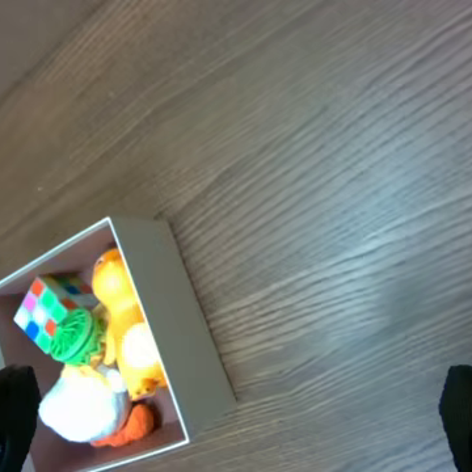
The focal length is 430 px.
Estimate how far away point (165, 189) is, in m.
0.445
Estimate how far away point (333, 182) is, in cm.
37.4
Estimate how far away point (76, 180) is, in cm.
49.7
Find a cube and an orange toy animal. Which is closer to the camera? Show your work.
Cube: pixel (60, 294), depth ~ 43.1 cm
Orange toy animal: pixel (130, 349), depth ~ 36.9 cm
Compare the depths: 36.9 < 43.1
Closer to the camera: orange toy animal
